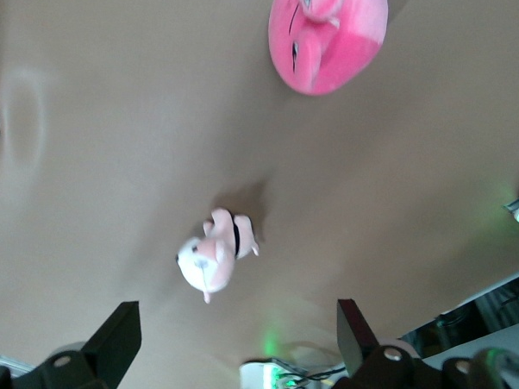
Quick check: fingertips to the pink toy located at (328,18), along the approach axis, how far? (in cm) 21.3 centimeters in the pointing direction.
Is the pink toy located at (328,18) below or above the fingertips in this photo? The pink toy located at (328,18) appears above the fingertips in the photo.
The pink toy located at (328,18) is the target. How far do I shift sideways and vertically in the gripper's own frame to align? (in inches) It's 3.3 inches right and 8.3 inches up.
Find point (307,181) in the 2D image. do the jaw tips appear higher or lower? In the 2D image, the jaw tips appear lower than point (307,181).
